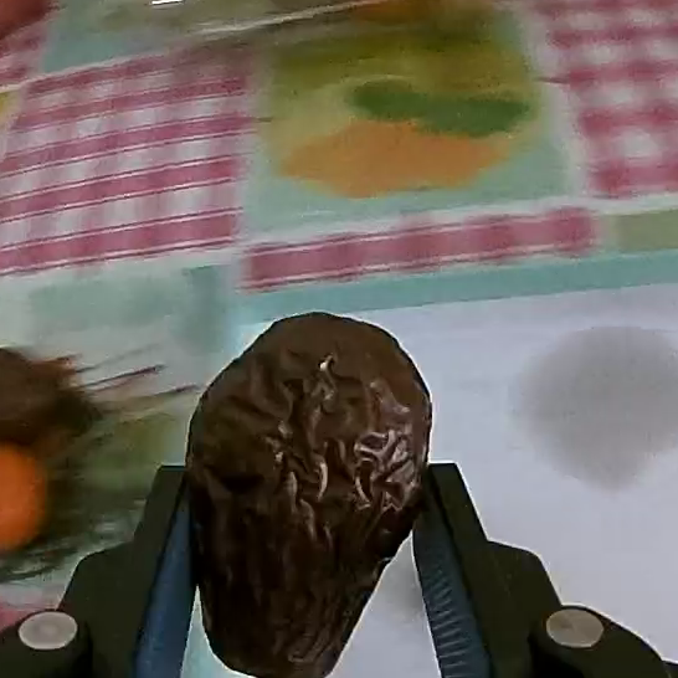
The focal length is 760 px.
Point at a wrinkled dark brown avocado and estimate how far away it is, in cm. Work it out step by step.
Position in the image: (306, 445)
Endpoints: (186, 472), (410, 524)
Size in pixels = √((410 − 186)² + (524 − 472)²) = 230 px
Physical size ≈ 3.2 cm
Distance = focal length × physical size ÷ size in pixels = 760 × 3.2 ÷ 230 = 10.6 cm
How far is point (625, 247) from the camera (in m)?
0.233
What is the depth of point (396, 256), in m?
0.252
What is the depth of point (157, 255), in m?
0.278
